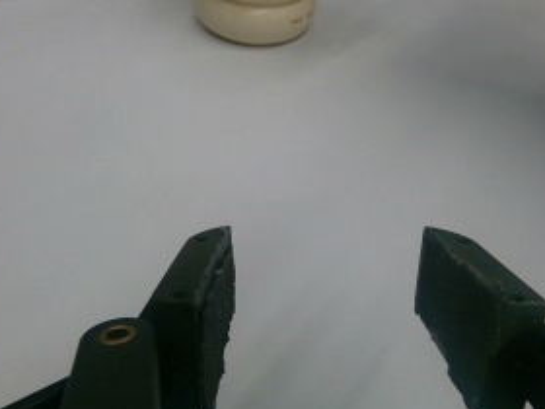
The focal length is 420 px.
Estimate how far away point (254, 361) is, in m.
0.191
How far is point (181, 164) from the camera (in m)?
0.257
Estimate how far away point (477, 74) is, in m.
0.350
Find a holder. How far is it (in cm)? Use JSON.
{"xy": [255, 20], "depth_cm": 32.1}
